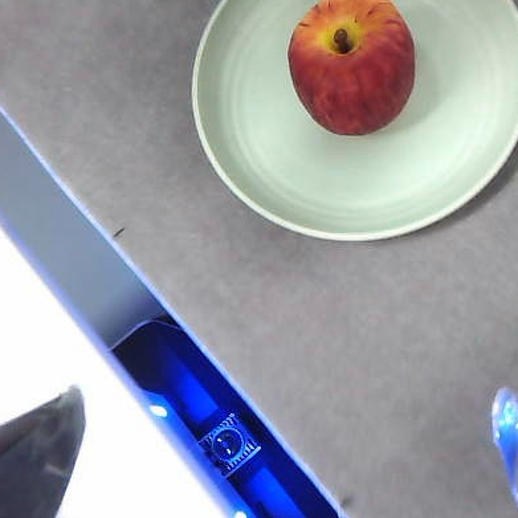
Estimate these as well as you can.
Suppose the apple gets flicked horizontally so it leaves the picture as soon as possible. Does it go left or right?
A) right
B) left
A
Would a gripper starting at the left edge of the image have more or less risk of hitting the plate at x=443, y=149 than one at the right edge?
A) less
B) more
A
